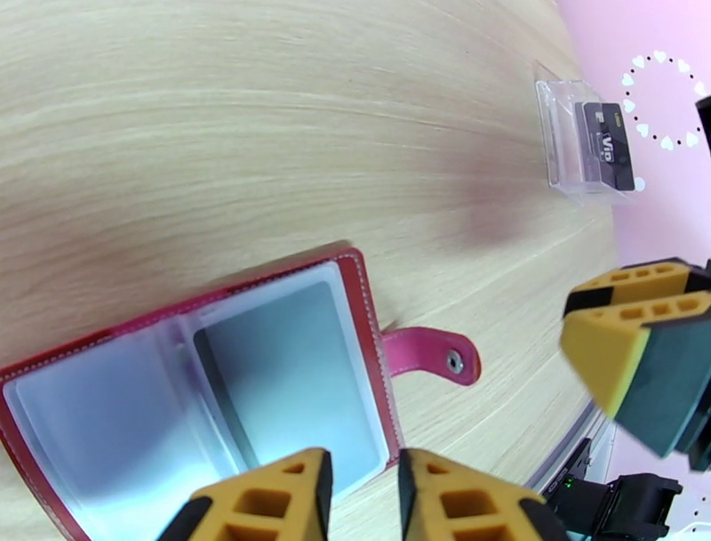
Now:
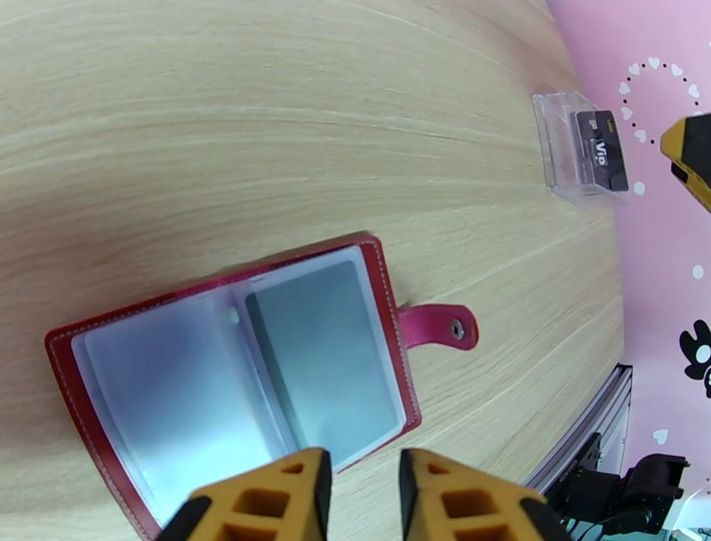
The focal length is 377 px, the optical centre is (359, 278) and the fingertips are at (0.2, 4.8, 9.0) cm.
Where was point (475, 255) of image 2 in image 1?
[472, 263]
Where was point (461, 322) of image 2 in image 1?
[460, 354]
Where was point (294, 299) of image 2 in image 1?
[254, 331]
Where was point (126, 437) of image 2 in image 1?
[73, 490]
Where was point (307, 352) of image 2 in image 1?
[271, 392]
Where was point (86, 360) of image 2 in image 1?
[20, 410]
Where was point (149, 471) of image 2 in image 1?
[99, 523]
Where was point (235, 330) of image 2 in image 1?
[183, 371]
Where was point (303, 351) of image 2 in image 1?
[266, 391]
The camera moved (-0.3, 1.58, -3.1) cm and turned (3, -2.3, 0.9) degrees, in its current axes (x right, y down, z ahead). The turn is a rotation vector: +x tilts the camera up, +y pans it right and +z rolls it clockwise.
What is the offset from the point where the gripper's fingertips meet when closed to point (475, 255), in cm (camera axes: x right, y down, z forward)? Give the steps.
Match in image 1: (472, 263)
Lens distortion: small
Without the rotation = (472, 263) rotated by (-3, 2.3, -0.9) degrees = (489, 281)
Parallax in y = 281 - 255 = 26 px
Pixels from centre = 281 - 278 = 3 px
Depth = (focal length * move down - pixels from centre * move ahead) / parallax = (377 * 1.58 - 3 * (-3.1)) / 26 = (595.66 - (-9.3)) / 26 = 604.96 / 26 = 23.3 cm
Right of the camera ≈ 7.5 cm
Down from the camera ≈ -1.4 cm
Offset = (right, down, depth) - fingertips = (7.5, -1.4, 23.3) - (0.2, 4.8, 9.0) = (7.3, -6.2, 14.3) cm
Between the fingers? no
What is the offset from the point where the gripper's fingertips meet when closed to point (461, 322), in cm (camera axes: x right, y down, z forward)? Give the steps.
Match in image 1: (460, 354)
Lens distortion: small
Without the rotation = (460, 354) rotated by (-3, 2.3, -0.9) degrees = (479, 374)
Parallax in y = 374 - 322 = 52 px
Pixels from centre = 374 - 278 = 96 px
Depth = (focal length * move down - pixels from centre * move ahead) / parallax = (377 * 1.58 - 96 * (-3.1)) / 52 = (595.66 - (-297.6)) / 52 = 893.26 / 52 = 17.2 cm
Right of the camera ≈ 4.8 cm
Down from the camera ≈ 2.1 cm
Offset = (right, down, depth) - fingertips = (4.8, 2.1, 17.2) - (0.2, 4.8, 9.0) = (4.6, -2.7, 8.2) cm
Between the fingers? no
